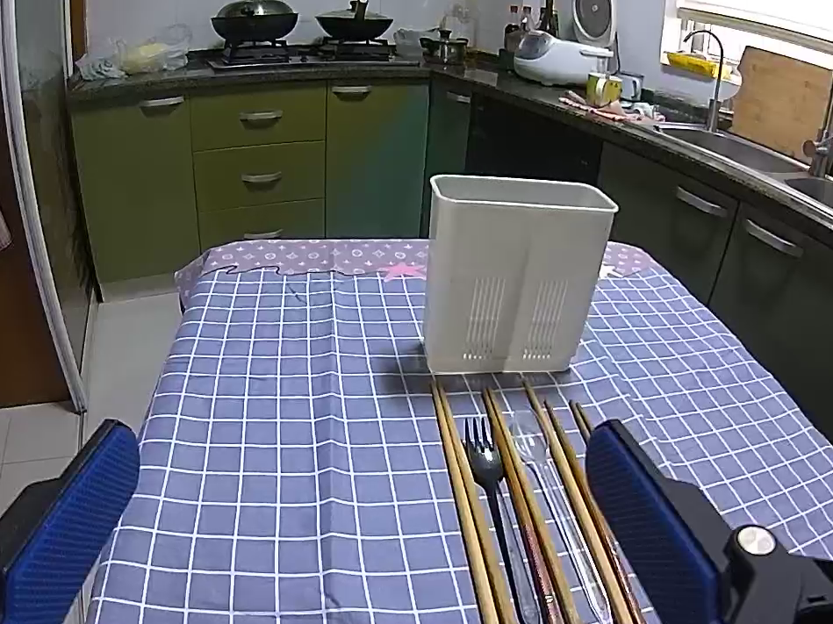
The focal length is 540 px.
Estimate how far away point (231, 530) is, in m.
0.307
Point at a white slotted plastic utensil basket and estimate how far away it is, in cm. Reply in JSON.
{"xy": [513, 246], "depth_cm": 39.4}
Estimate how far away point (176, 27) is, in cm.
185.4
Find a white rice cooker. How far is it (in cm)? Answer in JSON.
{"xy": [548, 60], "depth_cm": 158.1}
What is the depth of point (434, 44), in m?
2.028
